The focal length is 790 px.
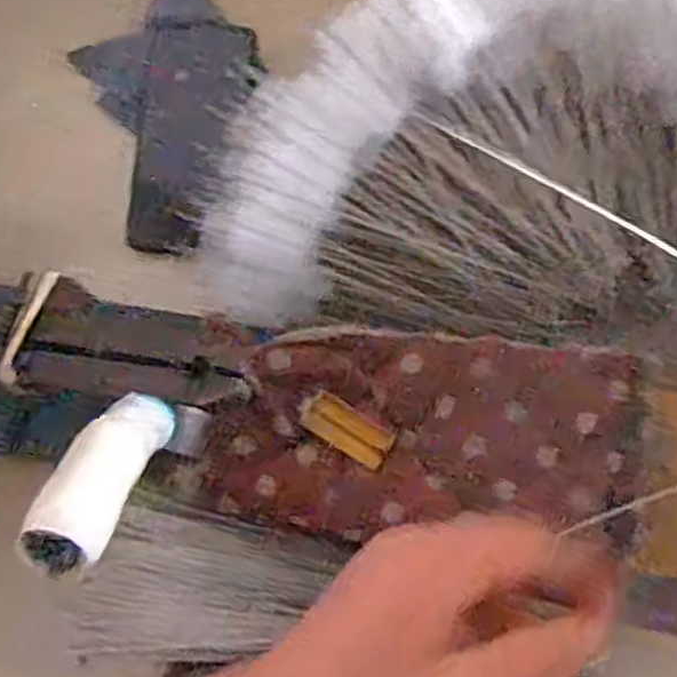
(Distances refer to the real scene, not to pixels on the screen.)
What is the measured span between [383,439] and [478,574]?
0.585 feet

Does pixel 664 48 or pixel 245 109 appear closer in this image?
pixel 664 48

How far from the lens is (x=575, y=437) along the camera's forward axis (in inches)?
16.95

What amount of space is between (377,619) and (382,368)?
19.2cm

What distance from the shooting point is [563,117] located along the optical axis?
1.431ft

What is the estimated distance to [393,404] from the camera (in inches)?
17.41

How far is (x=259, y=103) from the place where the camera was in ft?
1.509

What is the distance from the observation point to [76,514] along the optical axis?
0.257 meters

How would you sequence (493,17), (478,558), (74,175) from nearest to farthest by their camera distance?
(478,558) < (493,17) < (74,175)

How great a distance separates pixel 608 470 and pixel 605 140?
0.609 feet

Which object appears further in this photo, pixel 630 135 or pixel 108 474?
pixel 630 135

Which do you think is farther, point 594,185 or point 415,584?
point 594,185

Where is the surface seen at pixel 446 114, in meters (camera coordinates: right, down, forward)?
(0.059, -0.122, 0.430)

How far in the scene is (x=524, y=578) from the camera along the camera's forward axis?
0.268 m

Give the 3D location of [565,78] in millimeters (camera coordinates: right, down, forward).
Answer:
(124, -141, 427)

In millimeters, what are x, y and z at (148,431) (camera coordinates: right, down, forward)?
(-74, 36, 312)

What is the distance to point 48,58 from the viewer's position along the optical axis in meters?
0.714

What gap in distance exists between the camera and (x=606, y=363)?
444 millimetres

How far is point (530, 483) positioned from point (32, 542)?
26.6cm

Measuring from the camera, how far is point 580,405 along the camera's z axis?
43.6 cm

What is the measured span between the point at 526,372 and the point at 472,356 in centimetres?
3.2

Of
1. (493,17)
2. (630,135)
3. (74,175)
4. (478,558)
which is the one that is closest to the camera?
(478,558)

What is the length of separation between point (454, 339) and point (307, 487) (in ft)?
0.388
